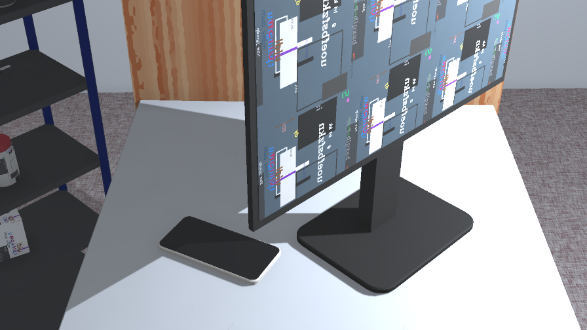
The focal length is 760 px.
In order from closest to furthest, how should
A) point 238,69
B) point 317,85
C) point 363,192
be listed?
point 317,85, point 363,192, point 238,69

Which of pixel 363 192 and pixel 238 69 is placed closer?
pixel 363 192

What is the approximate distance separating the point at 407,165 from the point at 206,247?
368 mm

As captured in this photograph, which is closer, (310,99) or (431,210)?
(310,99)

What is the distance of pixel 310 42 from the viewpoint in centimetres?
78.8

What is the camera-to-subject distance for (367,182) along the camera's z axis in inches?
40.74

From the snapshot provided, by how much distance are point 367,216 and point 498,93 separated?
0.45m

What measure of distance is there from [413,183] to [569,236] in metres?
1.55

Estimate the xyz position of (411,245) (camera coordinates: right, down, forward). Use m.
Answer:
(0.163, 0.111, 1.052)

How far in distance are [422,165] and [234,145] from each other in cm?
30.9

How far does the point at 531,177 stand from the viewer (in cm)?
278.7

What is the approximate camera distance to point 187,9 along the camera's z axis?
4.221 feet

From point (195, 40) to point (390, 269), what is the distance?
21.84 inches

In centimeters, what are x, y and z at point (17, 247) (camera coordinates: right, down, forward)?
(-64.2, 19.1, 177.7)

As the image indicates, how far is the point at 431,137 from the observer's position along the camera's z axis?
129.6cm

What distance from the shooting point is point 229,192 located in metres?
1.17

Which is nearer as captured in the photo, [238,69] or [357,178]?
[357,178]

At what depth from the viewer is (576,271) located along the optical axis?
2381 millimetres

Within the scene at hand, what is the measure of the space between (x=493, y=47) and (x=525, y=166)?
1.86m

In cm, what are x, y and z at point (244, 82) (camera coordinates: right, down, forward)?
(-4.8, -8.1, 75.4)

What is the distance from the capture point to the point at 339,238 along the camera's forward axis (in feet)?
3.49

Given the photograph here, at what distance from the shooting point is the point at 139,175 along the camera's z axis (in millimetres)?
1198

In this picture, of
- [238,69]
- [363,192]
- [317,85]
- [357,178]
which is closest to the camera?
[317,85]
